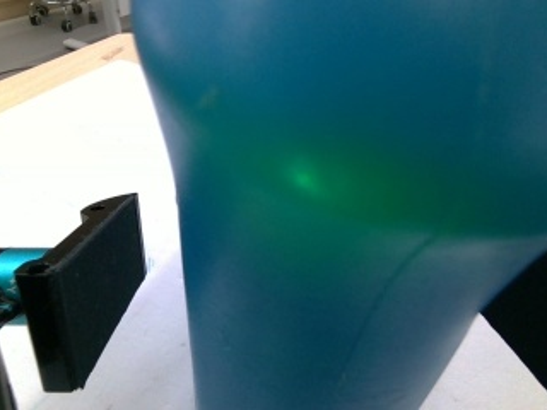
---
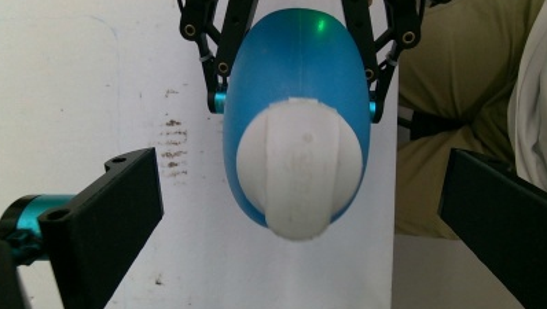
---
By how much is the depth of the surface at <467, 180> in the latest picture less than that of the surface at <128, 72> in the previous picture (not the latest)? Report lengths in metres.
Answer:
0.286
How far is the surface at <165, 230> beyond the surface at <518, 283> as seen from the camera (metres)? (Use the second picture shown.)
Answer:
0.260
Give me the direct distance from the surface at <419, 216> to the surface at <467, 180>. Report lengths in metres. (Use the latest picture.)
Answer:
0.392
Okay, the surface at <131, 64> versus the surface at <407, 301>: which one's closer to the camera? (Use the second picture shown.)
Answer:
surface at <131, 64>
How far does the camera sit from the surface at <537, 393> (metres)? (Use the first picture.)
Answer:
0.172
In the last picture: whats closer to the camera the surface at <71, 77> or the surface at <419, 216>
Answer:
surface at <71, 77>
